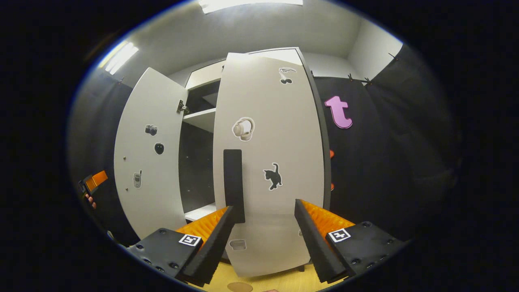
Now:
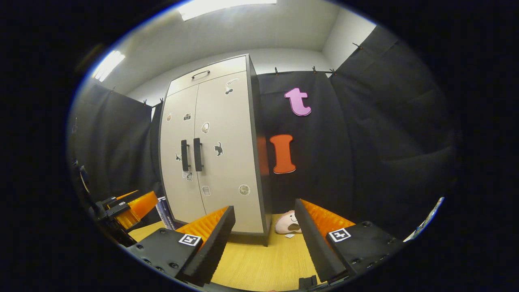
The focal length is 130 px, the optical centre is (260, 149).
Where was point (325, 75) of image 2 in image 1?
[362, 84]
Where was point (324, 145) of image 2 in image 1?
[364, 162]
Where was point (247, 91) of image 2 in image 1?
[310, 86]
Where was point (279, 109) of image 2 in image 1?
hidden
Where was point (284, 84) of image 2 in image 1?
[321, 90]
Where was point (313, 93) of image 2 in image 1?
[352, 104]
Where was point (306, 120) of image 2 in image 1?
[347, 134]
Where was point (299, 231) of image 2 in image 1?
hidden
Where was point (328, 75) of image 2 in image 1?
[364, 85]
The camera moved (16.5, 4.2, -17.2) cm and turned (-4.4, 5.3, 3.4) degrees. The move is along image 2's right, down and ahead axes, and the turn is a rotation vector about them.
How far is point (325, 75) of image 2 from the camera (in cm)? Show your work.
Match in image 1: (362, 84)
Lens distortion: too large to triangulate
Estimated depth ≈ 96.6 cm
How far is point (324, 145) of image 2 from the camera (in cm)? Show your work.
Match in image 1: (364, 162)
Lens distortion: too large to triangulate
Estimated depth ≈ 94.2 cm
